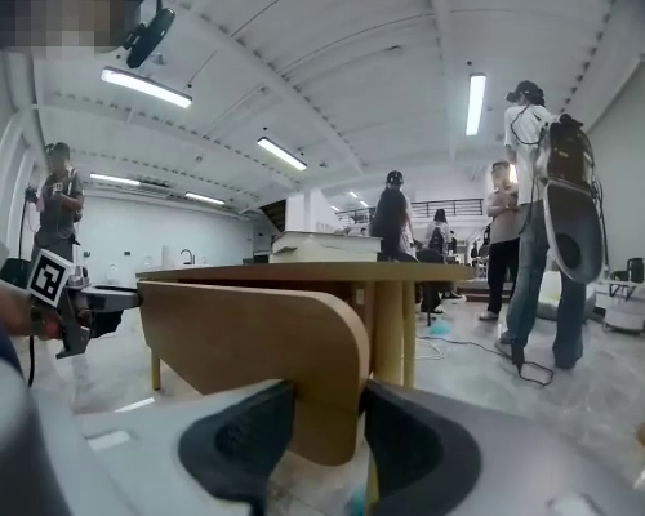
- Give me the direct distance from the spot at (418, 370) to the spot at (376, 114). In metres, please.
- 3.5 m or so.
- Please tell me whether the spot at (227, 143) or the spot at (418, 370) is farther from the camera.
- The spot at (227, 143).
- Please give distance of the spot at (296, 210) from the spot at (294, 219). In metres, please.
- I get 0.3 m.
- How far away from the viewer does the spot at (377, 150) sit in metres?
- I'd say 3.7 m.
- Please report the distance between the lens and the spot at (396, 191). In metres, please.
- The spot at (396, 191) sits about 1.5 m away.
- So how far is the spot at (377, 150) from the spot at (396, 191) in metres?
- The distance is about 2.9 m.
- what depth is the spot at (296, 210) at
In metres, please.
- Approximately 5.8 m.
